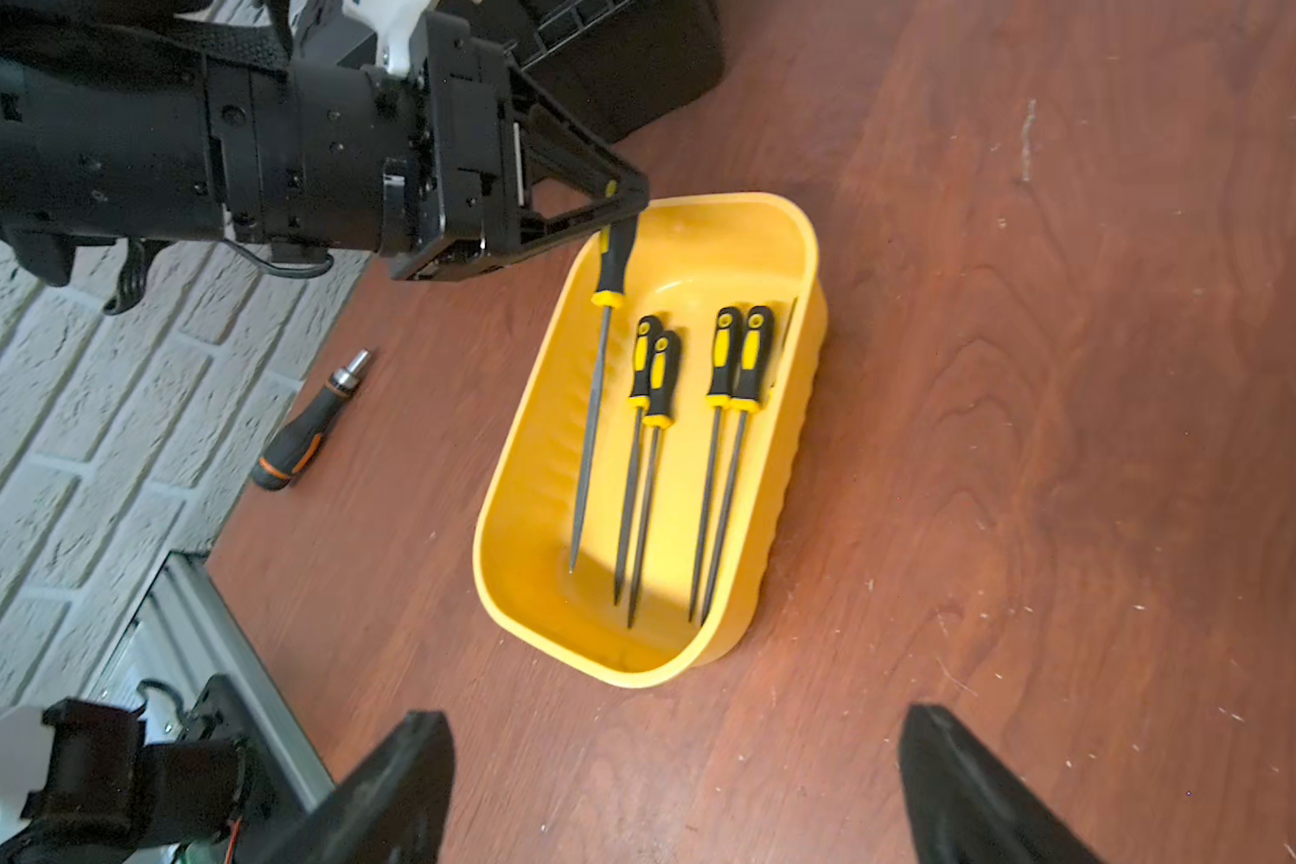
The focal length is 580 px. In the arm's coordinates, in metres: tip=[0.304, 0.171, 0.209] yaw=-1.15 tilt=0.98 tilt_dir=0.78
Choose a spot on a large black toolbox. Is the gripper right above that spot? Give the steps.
Large black toolbox: at (600, 6)
Going straight down, the gripper lands at: (895, 719)
Offset right in the image ≈ -0.121 m
Offset up in the image ≈ 0.410 m
Image right, in the arm's axes = (cos(yaw), sin(yaw)) = (cos(-1.15), sin(-1.15)) = (0.408, -0.913)
Image up, in the arm's axes = (-sin(yaw), cos(yaw)) = (0.913, 0.408)
Move = offset right × image right + offset up × image up = -0.121 × (0.408, -0.913) + 0.410 × (0.913, 0.408) = (0.325, 0.278) m
New position = tip + move = (0.304, 0.171) + (0.325, 0.278) = (0.629, 0.449) m
Distance to move = √(0.325² + 0.278²) = 0.428 m
Lined up (within 0.02 m)? 0.428 ≥ 0.02, so no
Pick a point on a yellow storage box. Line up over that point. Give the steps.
Yellow storage box: at (721, 252)
Going straight down, the gripper lands at: (895, 719)
Offset right in the image ≈ -0.067 m
Offset up in the image ≈ 0.247 m
Image right, in the arm's axes = (cos(yaw), sin(yaw)) = (cos(-1.15), sin(-1.15)) = (0.408, -0.913)
Image up, in the arm's axes = (-sin(yaw), cos(yaw)) = (0.913, 0.408)
Move = offset right × image right + offset up × image up = -0.067 × (0.408, -0.913) + 0.247 × (0.913, 0.408) = (0.198, 0.162) m
New position = tip + move = (0.304, 0.171) + (0.198, 0.162) = (0.502, 0.333) m
Distance to move = √(0.198² + 0.162²) = 0.256 m
Lined up before the move (within 0.02 m)? 0.256 ≥ 0.02, so no
